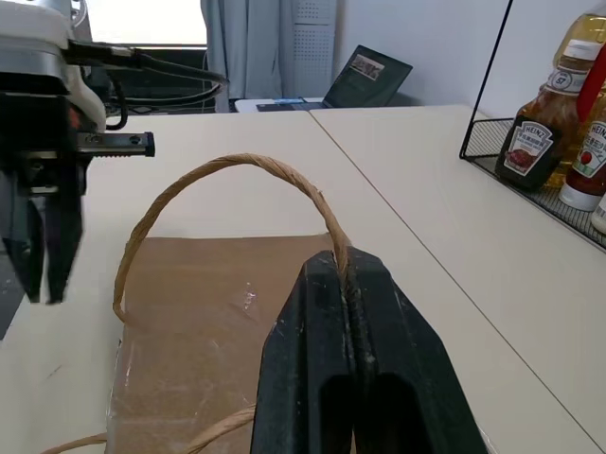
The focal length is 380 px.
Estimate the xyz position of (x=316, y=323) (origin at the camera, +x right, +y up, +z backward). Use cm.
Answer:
(0.3, -1.7, -6.5)

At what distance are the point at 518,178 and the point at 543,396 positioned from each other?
34.4 centimetres

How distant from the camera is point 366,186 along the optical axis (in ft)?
1.680

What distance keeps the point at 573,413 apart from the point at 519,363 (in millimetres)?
43

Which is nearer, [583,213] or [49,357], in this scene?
[49,357]

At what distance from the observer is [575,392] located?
270 millimetres

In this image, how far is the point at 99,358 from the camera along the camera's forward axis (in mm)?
262

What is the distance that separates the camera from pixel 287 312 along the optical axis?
71 millimetres

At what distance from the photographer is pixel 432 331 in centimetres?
6.5

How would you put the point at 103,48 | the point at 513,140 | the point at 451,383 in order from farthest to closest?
the point at 513,140 > the point at 103,48 > the point at 451,383

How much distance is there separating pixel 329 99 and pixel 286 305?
51.29 inches

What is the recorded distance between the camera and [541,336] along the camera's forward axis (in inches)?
12.33

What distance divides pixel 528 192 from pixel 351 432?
56.7 cm

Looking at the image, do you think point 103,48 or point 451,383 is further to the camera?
point 103,48

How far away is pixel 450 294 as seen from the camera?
1.140ft

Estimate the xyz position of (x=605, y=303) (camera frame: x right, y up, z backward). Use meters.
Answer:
(0.294, -0.073, -0.353)

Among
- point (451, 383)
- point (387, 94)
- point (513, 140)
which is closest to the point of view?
point (451, 383)

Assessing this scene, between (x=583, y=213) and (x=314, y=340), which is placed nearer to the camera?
(x=314, y=340)

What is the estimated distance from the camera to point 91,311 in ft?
0.972

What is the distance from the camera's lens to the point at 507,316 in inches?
12.97

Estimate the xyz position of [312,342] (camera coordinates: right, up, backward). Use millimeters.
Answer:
(3, -19, -62)

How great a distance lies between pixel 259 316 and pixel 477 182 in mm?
417

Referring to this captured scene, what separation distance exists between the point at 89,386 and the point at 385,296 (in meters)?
0.250
